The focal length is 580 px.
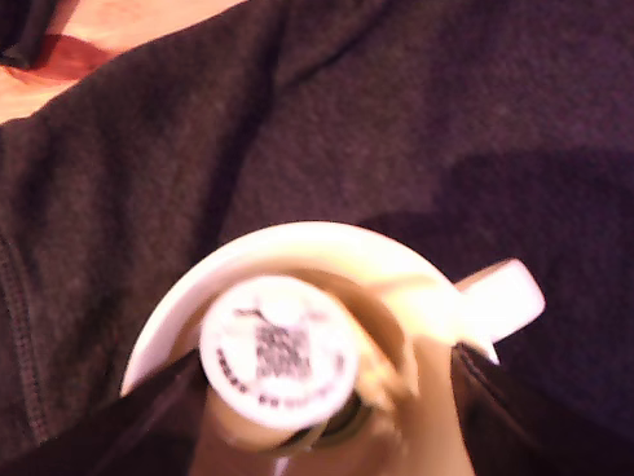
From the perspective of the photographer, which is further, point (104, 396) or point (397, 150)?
point (397, 150)

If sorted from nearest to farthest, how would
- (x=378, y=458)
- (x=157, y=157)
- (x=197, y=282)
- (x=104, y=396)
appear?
(x=197, y=282) → (x=378, y=458) → (x=104, y=396) → (x=157, y=157)

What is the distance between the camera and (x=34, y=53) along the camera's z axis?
21.2 cm

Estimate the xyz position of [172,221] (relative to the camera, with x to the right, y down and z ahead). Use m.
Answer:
(-0.049, -0.005, 0.195)

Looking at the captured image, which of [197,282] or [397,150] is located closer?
[197,282]

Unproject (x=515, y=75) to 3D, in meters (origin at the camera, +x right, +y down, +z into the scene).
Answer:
(0.079, -0.065, 0.235)

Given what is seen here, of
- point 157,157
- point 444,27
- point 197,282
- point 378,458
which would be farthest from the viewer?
point 444,27

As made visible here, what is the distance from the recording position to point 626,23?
246 millimetres

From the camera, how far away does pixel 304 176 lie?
0.694 feet

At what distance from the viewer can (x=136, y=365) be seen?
12.3 cm

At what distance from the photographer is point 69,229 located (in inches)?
7.47

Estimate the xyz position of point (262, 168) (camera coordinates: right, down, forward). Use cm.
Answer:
(-2.0, -2.5, 21.0)

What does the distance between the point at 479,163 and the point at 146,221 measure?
4.89 inches

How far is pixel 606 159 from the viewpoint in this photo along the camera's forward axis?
231 millimetres

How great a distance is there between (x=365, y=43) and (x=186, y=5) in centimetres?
7.1

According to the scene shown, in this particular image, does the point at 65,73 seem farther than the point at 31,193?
Yes

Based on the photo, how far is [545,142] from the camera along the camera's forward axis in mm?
229

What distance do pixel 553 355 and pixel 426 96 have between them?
10.5cm

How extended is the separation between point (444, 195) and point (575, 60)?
0.274 ft

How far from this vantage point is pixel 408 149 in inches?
8.49

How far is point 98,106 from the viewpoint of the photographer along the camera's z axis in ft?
0.64

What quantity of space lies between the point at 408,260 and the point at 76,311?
0.11 m

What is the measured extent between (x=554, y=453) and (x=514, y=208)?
150 mm
